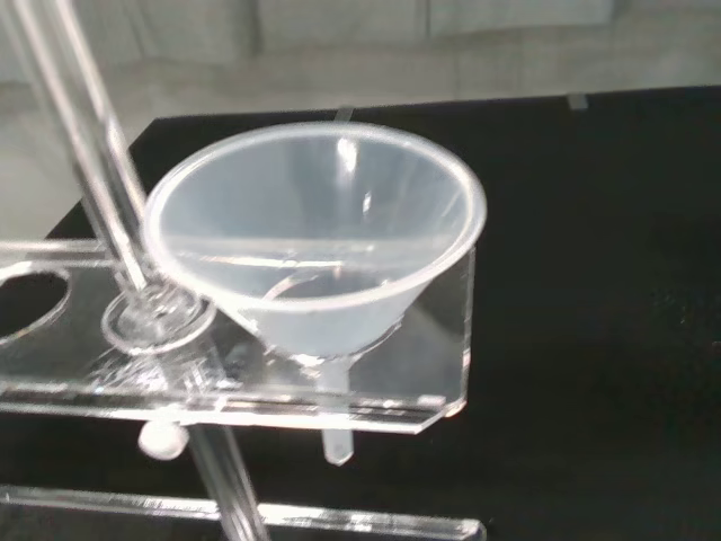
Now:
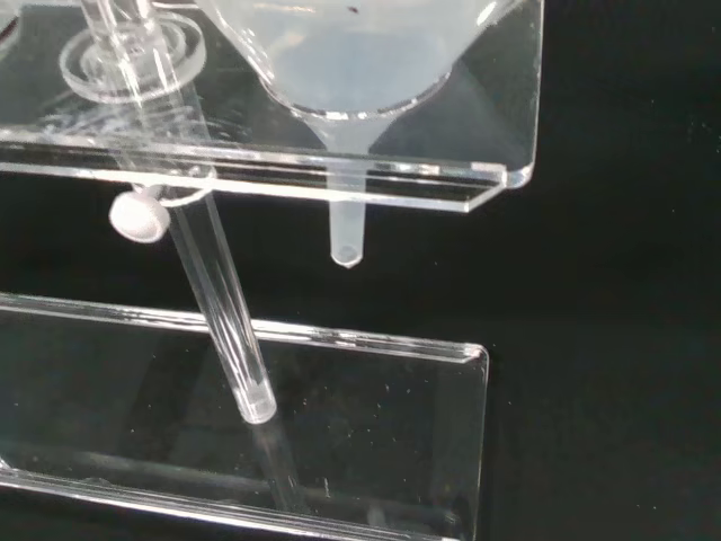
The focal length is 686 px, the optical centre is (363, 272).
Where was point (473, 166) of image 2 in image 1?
[420, 399]
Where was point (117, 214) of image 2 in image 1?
[145, 437]
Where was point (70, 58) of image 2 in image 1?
[110, 318]
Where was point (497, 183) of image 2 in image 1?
[437, 412]
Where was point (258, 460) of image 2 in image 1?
out of view
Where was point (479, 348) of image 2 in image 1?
[476, 525]
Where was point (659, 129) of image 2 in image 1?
[627, 299]
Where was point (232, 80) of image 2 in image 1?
[237, 330]
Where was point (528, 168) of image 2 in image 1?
[463, 398]
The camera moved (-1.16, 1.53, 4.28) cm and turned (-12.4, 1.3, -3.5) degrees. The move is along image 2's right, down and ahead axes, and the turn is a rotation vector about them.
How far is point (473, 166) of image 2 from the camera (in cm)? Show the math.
Same point in image 1: (420, 399)
Lens distortion: small
Corrected for the turn = (420, 399) rotated by (12.4, -1.3, 3.5) degrees = (400, 252)
Parallax in y = 252 − 166 = 86 px
Pixels from centre = 252 − 272 = -20 px
Depth = (focal length × move down − pixels from centre × move ahead) / parallax = (686 × 1.53 − (-20) × 4.28) / 86 = (1049.58 − (-85.6)) / 86 = 1135.18 / 86 = 13.2 cm
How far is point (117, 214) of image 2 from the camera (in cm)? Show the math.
Same point in image 1: (145, 437)
Lens distortion: small
Corrected for the turn = (145, 437) rotated by (12.4, -1.3, 3.5) degrees = (129, 272)
Parallax in y = 272 − 214 = 58 px
Pixels from centre = 272 − 272 = 0 px
Depth = (focal length × move down − pixels from centre × move ahead) / parallax = (686 × 1.53 − 0 × 4.28) / 58 = (1049.58 − 0) / 58 = 1049.58 / 58 = 18.1 cm
